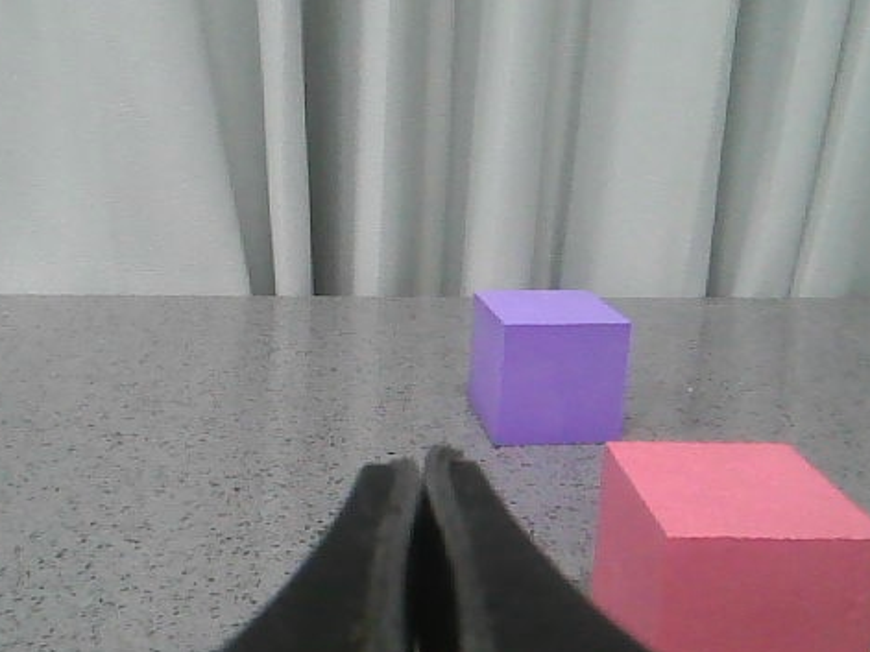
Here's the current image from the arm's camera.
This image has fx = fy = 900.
Moving the purple cube seen at (549, 370) and the pink-red cube seen at (741, 566) only sideways so that one eclipses the other as seen from the camera, which gets eclipsed, the pink-red cube seen at (741, 566) or the purple cube seen at (549, 370)?
the purple cube

If this photo were printed on clear film and viewed from the back, would the pink-red cube seen at (741, 566) be on the left or right of the purple cube seen at (549, 370)?
left

Suppose a light puff of air blows the purple cube seen at (549, 370) slightly toward the camera's right. Do the purple cube seen at (549, 370) and the pink-red cube seen at (741, 566) end up closer together or further apart?
closer together

